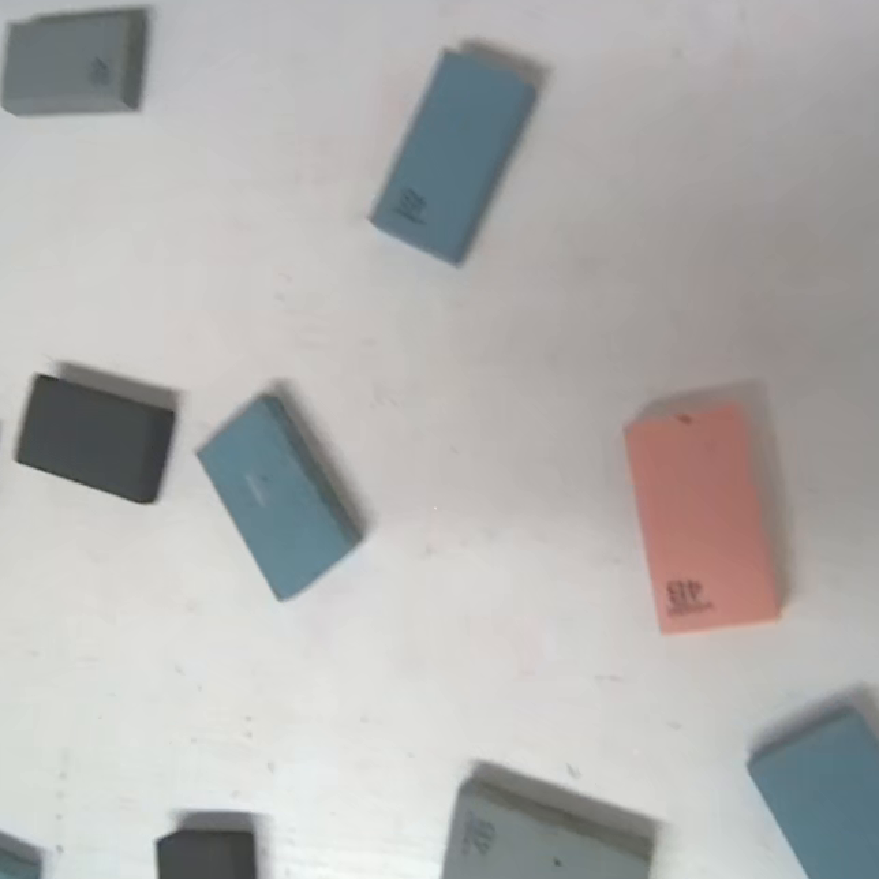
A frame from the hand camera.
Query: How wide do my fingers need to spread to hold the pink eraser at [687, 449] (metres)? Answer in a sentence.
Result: I'd estimate 0.025 m.
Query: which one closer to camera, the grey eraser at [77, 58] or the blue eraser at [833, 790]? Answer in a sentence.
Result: The blue eraser is closer.
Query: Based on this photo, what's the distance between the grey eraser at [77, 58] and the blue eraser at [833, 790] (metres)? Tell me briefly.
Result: Roughly 0.259 m.
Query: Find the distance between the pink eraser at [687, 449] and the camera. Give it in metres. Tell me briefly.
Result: Estimated at 0.199 m.
